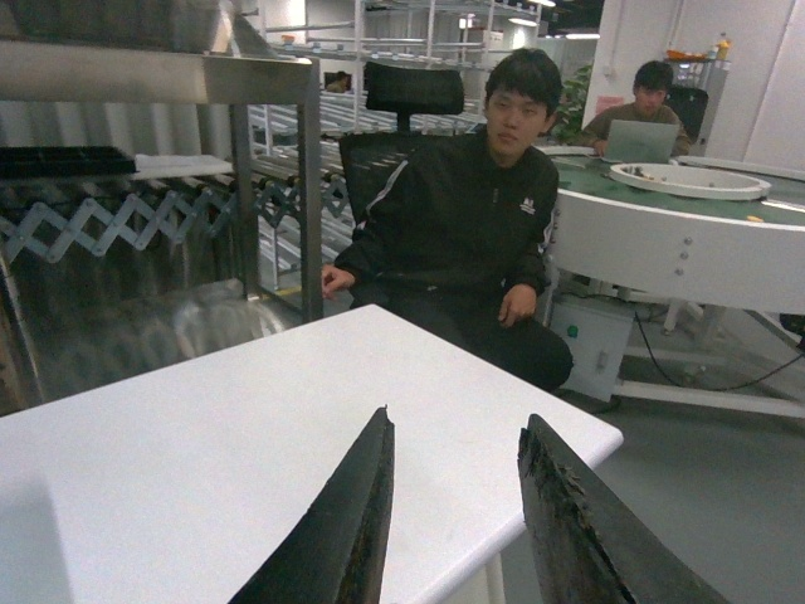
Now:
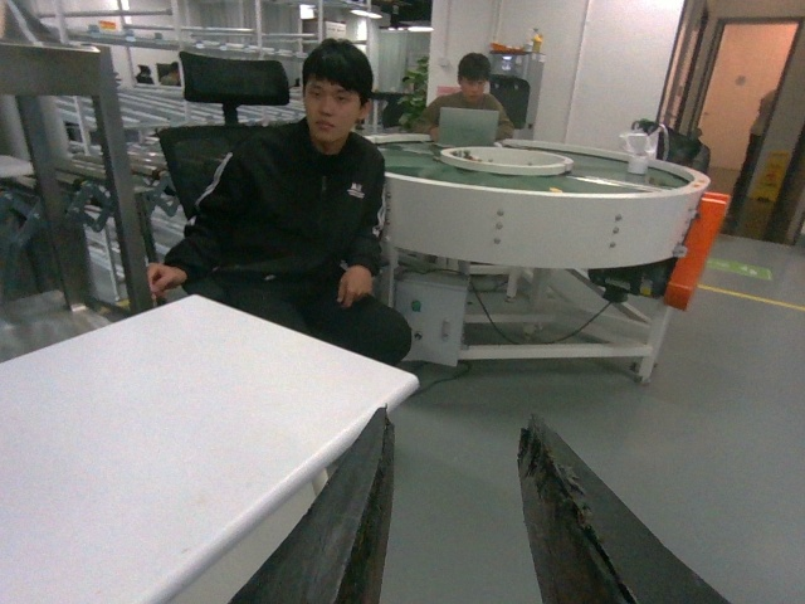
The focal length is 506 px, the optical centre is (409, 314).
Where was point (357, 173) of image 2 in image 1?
[531, 187]
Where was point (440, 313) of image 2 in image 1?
[599, 343]
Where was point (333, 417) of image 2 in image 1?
hidden
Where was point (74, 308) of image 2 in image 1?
[250, 298]
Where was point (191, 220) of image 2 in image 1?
[361, 225]
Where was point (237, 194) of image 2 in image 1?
[408, 202]
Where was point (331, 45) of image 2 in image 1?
[525, 56]
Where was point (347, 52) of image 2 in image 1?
[541, 63]
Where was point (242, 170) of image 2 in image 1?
[415, 178]
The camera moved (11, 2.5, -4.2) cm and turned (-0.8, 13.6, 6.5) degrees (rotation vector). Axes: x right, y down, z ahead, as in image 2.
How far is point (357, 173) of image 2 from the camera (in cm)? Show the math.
In image 1: (531, 187)
Lens distortion: small
Corrected for the turn = (531, 187) rotated by (0.8, -13.6, -6.5) degrees = (394, 177)
Parallax in x = 394 - 357 = 37 px
Pixels from centre = 394 - 409 = -15 px
Depth = (focal length * move right - pixels from centre * move ahead) / parallax = (506 * 11 - (-15) * (-4.2)) / 37 = (5566 - 63) / 37 = 5503 / 37 = 148.7 cm
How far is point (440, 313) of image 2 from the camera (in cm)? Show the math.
In image 1: (599, 343)
Lens distortion: small
Corrected for the turn = (599, 343) rotated by (0.8, -13.6, -6.5) degrees = (473, 321)
Parallax in x = 473 - 440 = 33 px
Pixels from centre = 473 - 409 = 64 px
Depth = (focal length * move right - pixels from centre * move ahead) / parallax = (506 * 11 - 64 * (-4.2)) / 33 = (5566 - (-268.8)) / 33 = 5834.8 / 33 = 176.8 cm
